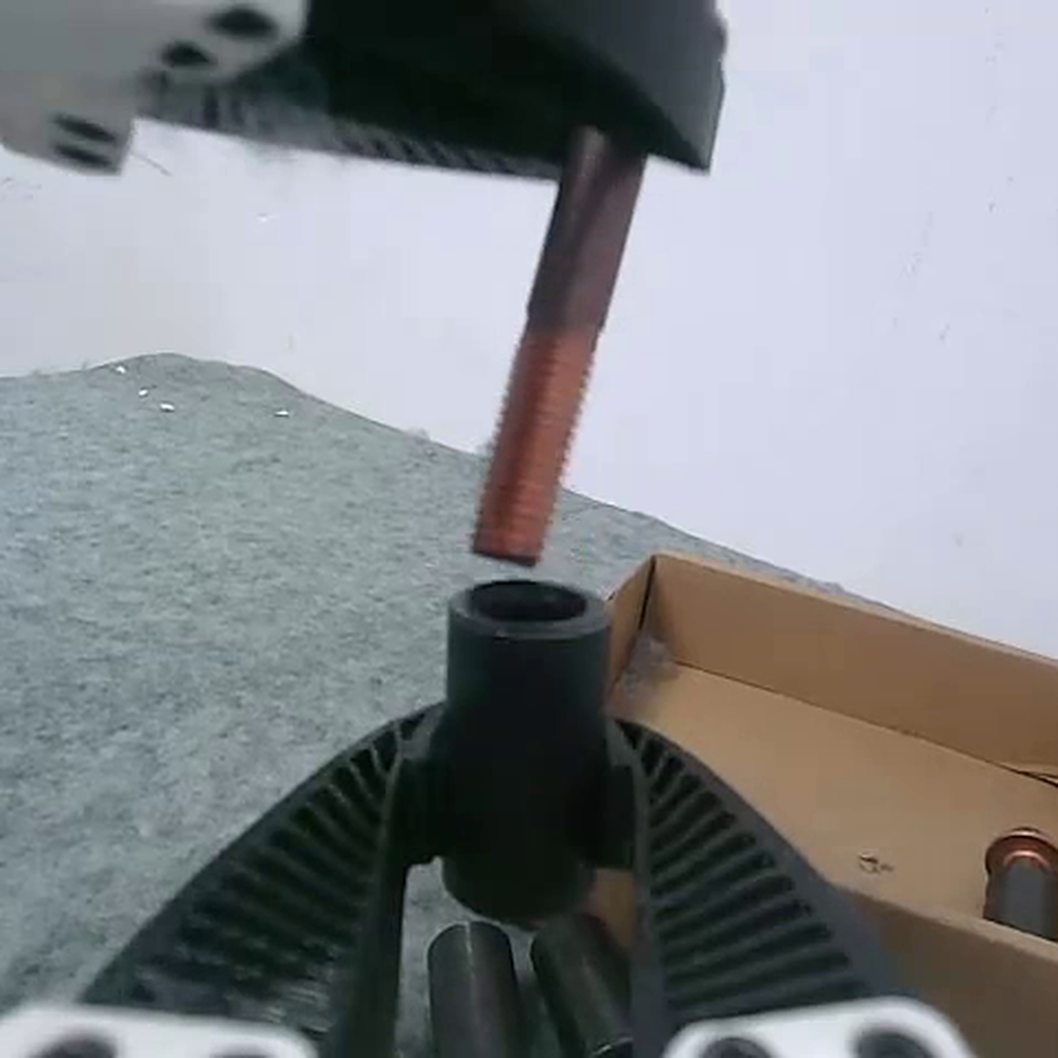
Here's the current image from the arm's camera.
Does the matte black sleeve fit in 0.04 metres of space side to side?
Yes.

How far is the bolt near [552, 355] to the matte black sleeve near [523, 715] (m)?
Approx. 0.039 metres.

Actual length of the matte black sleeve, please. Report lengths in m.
Approx. 0.039 metres.

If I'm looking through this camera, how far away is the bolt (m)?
Approx. 0.109 metres.

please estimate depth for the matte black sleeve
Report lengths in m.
Approx. 0.105 metres.

